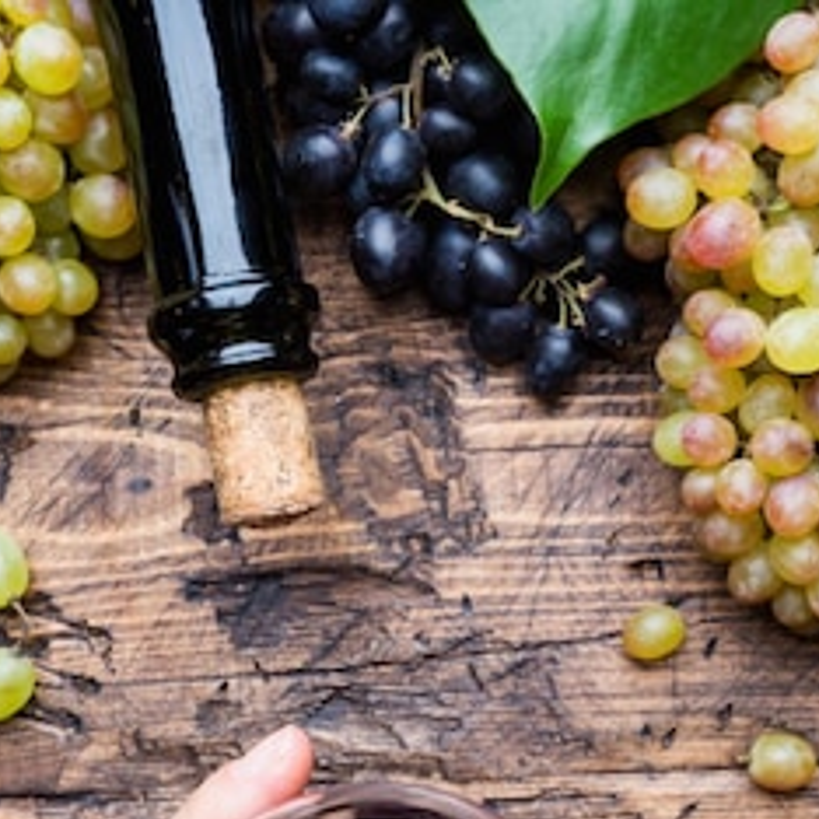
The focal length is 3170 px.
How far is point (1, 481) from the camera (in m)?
0.693
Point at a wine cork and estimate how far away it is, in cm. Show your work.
Pixel: (264, 453)
Endpoints: (250, 383), (271, 523)
Apparent size = sqrt((271 - 250)^2 + (523 - 383)^2) = 142 px
Actual size ≈ 2.9 cm
Depth = focal length * actual size / apparent size = 3170 * 2.9 / 142 = 64.7 cm
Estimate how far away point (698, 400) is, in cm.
65.4
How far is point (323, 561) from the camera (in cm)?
68.9
